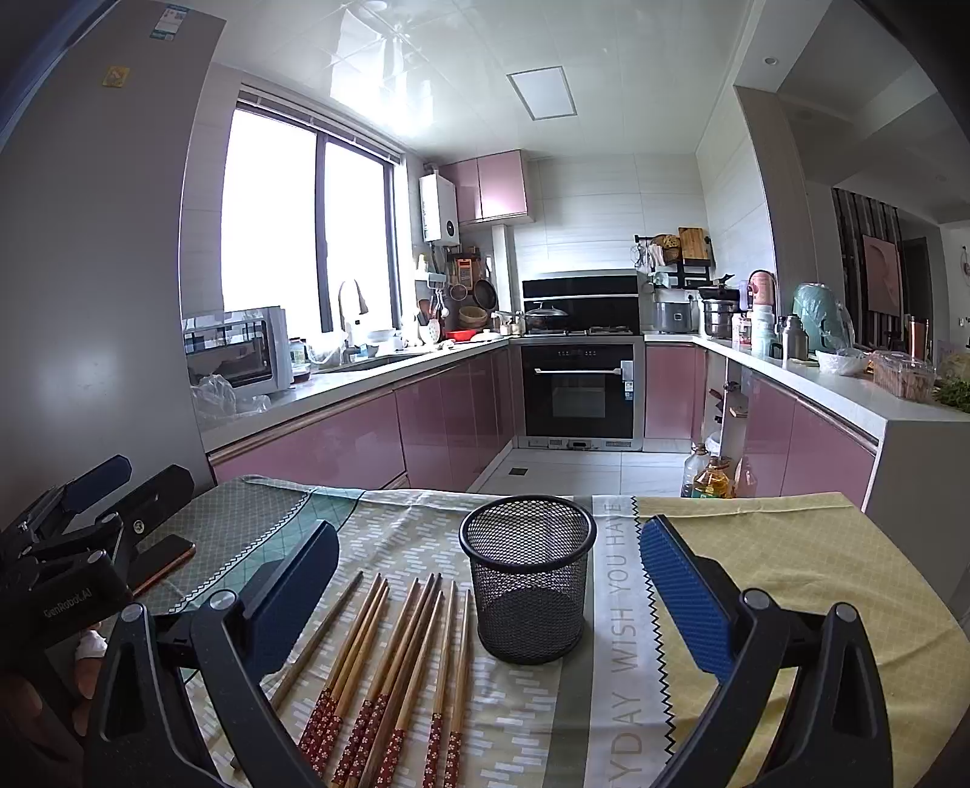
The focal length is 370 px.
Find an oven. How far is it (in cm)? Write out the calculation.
Pixel: (581, 387)
Endpoints: (516, 391), (643, 393)
Span in the image = √((643 - 516)² + (393 - 391)²) = 127 px
Physical span ≈ 86.7 cm
Depth = focal length × physical span / span in the image = 370 × 86.7 / 127 = 252.6 cm
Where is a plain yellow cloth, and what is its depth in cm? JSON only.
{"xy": [762, 543], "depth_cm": 29.3}
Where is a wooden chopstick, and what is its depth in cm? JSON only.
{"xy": [362, 721], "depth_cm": 17.0}
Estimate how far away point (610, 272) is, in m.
2.527
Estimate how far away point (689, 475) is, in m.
1.604
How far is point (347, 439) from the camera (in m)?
1.032
